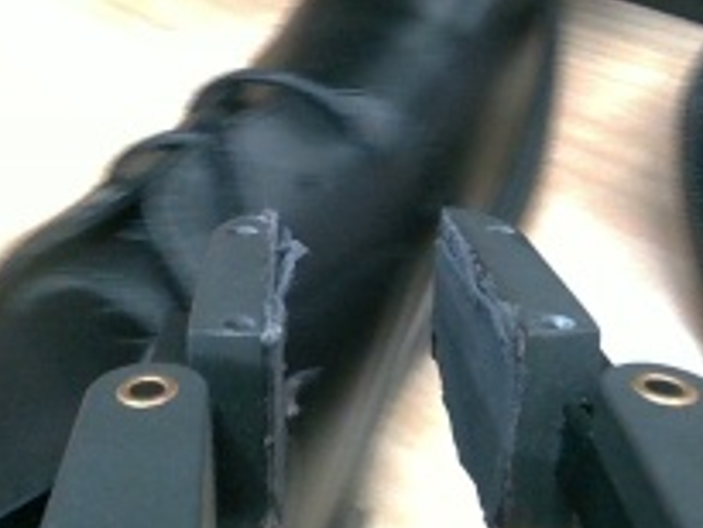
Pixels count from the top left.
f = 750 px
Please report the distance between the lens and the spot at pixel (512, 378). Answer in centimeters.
About 7.9 cm.

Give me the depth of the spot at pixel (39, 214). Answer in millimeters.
The depth is 271 mm.

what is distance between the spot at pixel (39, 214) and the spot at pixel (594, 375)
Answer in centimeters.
I get 24.1 cm.

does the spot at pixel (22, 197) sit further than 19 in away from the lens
No.

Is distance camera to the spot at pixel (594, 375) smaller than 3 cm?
No.

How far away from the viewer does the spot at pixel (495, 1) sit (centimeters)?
About 19.4 cm.

